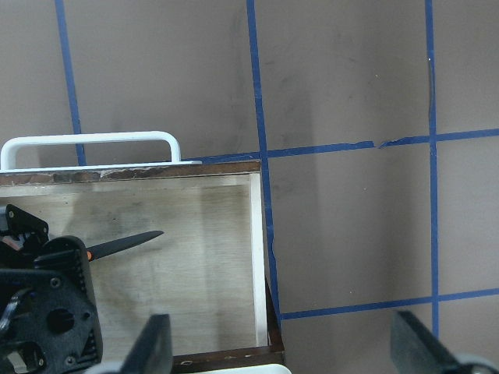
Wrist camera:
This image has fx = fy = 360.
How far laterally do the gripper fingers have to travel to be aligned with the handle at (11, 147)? 238 mm left
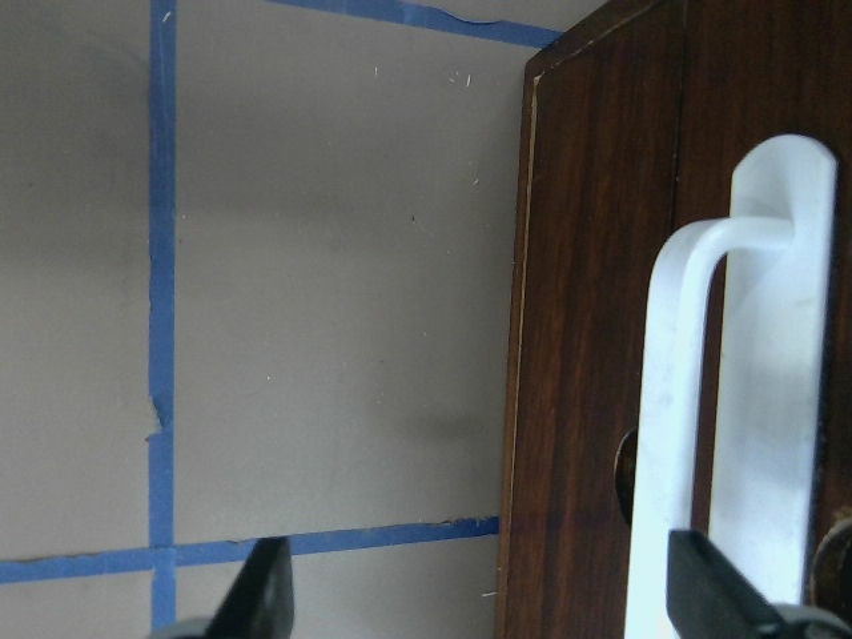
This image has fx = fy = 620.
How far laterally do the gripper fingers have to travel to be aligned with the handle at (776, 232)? 70 mm right
